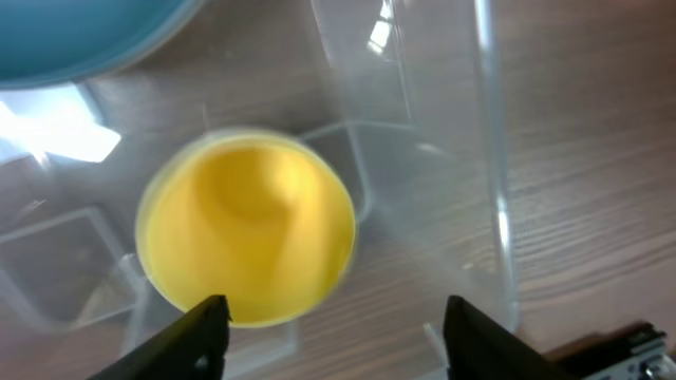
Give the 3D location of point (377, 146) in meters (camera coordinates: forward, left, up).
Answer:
(0.239, -0.027, 0.031)

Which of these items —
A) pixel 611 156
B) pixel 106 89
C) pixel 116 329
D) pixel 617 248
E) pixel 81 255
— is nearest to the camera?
pixel 106 89

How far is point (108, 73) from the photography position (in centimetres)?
18.9

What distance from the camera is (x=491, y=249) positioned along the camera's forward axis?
29.1 centimetres

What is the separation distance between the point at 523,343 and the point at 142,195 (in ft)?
0.72

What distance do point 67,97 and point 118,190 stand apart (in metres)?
0.06

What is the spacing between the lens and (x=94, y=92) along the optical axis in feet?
0.63

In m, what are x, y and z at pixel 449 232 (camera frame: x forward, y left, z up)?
(0.276, -0.089, -0.034)

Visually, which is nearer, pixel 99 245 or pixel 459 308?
pixel 459 308

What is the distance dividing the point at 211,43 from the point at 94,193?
0.381 feet

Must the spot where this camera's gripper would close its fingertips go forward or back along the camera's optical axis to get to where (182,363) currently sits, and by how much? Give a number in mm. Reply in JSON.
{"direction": "back", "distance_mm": 26}

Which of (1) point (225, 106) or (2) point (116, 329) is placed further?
(2) point (116, 329)

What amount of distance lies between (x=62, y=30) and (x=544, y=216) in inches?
13.74

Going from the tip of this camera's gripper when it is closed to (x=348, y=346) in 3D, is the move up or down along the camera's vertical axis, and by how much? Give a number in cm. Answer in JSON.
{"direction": "down", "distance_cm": 9.8}

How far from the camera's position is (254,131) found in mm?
217

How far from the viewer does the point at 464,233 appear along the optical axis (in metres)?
0.28

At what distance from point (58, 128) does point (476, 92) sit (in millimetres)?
264

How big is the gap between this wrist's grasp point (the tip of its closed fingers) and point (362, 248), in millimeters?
168

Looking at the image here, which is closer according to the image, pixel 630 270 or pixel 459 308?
pixel 459 308

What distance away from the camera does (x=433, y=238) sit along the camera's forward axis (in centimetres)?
27.4

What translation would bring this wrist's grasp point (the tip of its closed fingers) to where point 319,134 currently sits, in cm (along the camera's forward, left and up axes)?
(13.2, 1.2, 7.1)

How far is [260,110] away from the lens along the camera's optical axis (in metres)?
0.21

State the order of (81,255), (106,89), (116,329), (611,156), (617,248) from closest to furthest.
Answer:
(106,89), (81,255), (116,329), (611,156), (617,248)

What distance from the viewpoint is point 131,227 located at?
8.64 inches

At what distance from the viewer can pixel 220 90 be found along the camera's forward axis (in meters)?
0.21

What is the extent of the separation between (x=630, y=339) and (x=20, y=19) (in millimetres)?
564

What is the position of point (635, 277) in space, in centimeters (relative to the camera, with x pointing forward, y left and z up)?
(34.4, -30.1, -8.8)
